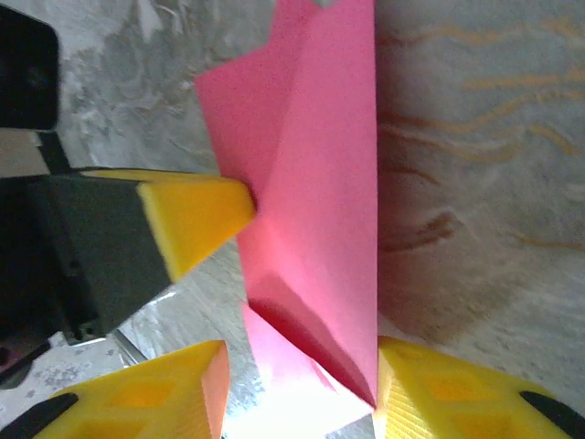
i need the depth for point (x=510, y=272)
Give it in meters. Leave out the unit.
0.074

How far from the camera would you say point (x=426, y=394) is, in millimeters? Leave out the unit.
64

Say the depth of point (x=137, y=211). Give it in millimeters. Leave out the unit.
116

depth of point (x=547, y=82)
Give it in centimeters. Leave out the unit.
5.9

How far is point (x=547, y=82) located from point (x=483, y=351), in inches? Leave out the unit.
2.4

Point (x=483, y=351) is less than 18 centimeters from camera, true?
Yes

